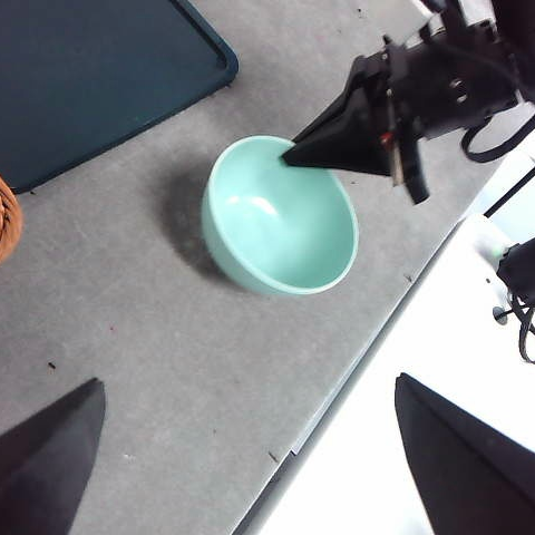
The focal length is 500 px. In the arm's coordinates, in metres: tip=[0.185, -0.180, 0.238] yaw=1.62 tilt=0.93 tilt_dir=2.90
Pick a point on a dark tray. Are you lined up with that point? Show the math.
Dark tray: at (55, 78)
Spot straight below the gripper: (119, 491)
Error right in the image: about -0.089 m
Error up in the image: about 0.285 m
Image right, in the arm's axes = (cos(yaw), sin(yaw)) = (cos(1.62), sin(1.62)) = (-0.049, 0.999)
Image up, in the arm's axes = (-sin(yaw), cos(yaw)) = (-0.999, -0.049)
Move = error right * image right + error up * image up = -0.089 * (-0.049, 0.999) + 0.285 * (-0.999, -0.049) = (-0.280, -0.103) m
New position = tip + move = (0.185, -0.180) + (-0.280, -0.103) = (-0.095, -0.283) m
Distance to move = sqrt((-0.280)^2 + (-0.103)^2) = 0.298 m
Lined up (within 0.02 m)? 0.298 >= 0.02, so no
